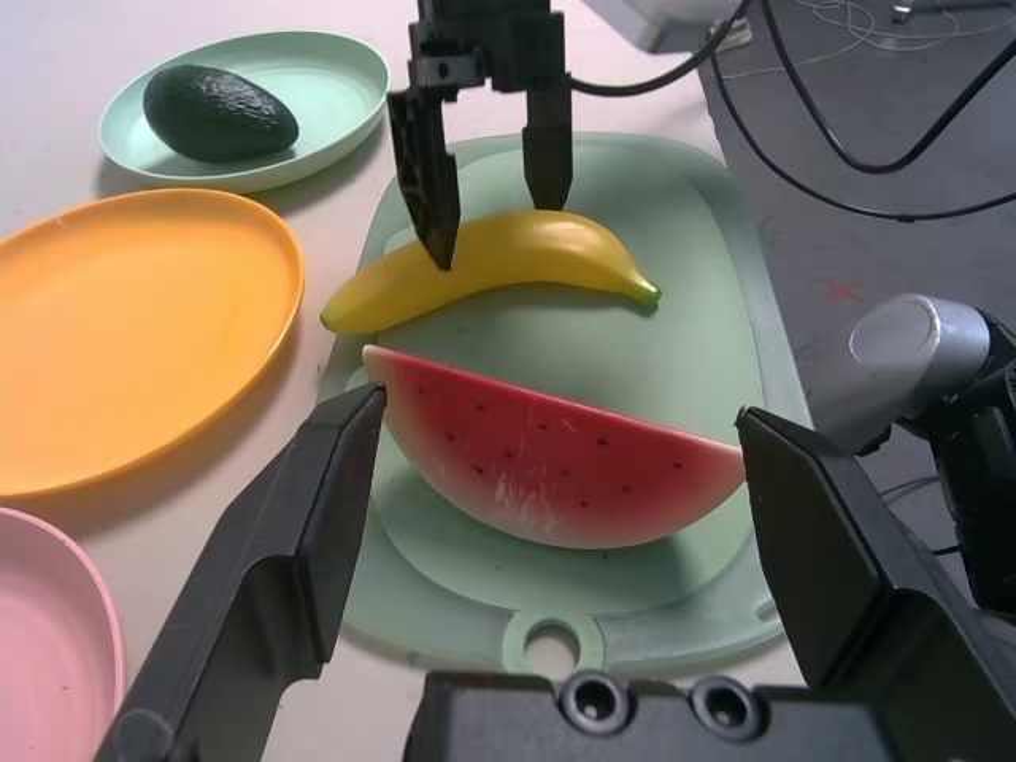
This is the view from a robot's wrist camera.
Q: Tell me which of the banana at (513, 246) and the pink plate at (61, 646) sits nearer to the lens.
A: pink plate
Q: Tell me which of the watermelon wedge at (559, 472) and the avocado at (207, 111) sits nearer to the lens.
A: watermelon wedge
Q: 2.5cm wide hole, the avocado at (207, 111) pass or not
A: No.
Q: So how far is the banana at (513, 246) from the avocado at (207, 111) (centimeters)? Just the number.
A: 22
